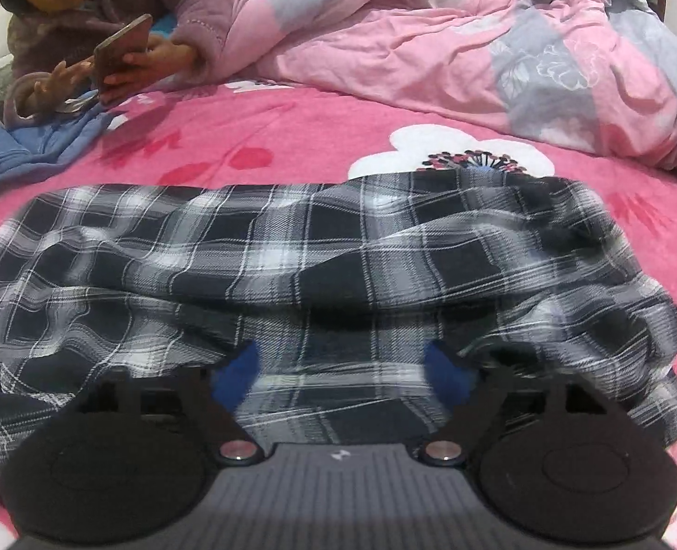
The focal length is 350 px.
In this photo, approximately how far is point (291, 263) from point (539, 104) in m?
0.411

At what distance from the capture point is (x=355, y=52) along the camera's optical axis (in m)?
0.466

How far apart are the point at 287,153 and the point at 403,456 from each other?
1.071 ft

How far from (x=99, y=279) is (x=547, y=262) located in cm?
25.0

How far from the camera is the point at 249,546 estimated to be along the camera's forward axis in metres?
0.037

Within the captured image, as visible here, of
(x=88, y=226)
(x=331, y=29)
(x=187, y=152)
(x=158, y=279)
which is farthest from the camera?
(x=331, y=29)

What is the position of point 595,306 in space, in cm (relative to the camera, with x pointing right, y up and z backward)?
(12.1, -1.5, -13.2)

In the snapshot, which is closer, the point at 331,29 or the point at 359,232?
the point at 359,232

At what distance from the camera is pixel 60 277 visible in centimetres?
18.1

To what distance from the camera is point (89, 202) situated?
23.8cm

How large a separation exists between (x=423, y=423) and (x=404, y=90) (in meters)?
0.446

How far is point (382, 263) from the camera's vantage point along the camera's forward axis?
0.169 metres

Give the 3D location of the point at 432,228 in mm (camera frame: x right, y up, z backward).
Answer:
(50, 25, -181)

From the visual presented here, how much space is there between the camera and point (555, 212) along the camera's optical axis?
172 millimetres

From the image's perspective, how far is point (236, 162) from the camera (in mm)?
323

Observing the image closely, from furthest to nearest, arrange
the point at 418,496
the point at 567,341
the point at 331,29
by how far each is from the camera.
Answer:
the point at 331,29 → the point at 567,341 → the point at 418,496

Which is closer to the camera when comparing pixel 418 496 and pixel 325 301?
pixel 418 496

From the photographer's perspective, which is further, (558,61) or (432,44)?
(432,44)

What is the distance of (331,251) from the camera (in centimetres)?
18.4

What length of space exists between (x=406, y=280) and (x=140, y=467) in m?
0.138

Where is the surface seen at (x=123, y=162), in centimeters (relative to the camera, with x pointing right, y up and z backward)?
(-25.1, 13.0, -33.6)

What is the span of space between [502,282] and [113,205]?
10.81 inches

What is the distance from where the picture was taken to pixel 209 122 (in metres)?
0.404
